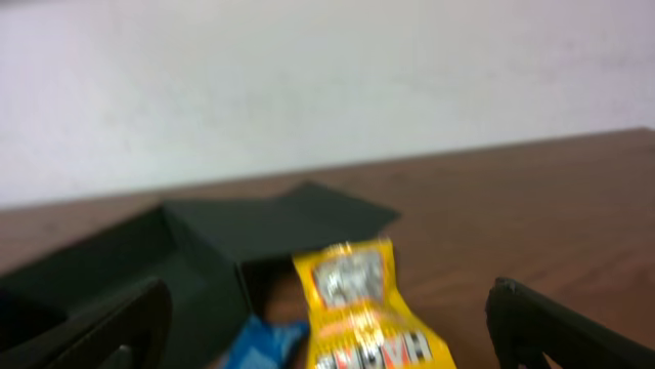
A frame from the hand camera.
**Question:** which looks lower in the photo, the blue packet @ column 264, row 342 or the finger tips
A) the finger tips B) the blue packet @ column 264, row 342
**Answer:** B) the blue packet @ column 264, row 342

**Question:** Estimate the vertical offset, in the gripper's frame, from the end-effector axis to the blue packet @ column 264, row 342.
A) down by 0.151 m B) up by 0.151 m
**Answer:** A) down by 0.151 m

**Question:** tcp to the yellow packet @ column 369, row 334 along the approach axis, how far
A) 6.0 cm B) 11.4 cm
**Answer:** B) 11.4 cm

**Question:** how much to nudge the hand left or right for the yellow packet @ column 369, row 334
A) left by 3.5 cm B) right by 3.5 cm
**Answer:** B) right by 3.5 cm

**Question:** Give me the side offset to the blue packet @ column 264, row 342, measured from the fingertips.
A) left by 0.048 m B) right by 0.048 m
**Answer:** A) left by 0.048 m

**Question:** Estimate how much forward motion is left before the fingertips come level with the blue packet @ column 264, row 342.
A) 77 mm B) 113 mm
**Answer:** B) 113 mm

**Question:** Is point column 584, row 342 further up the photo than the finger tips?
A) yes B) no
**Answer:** B) no

